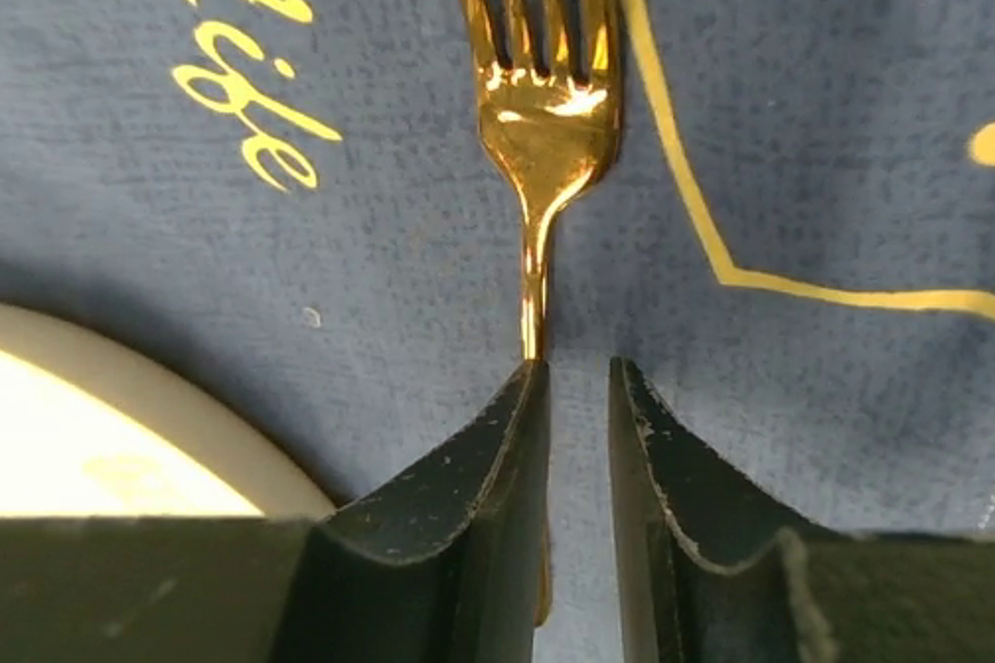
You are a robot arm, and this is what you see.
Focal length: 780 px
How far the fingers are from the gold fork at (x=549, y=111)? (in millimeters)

About 55 millimeters

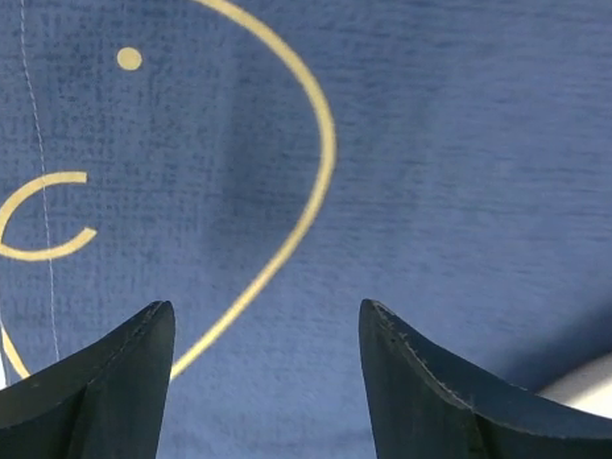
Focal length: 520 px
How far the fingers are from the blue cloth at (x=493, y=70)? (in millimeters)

About 101 millimeters

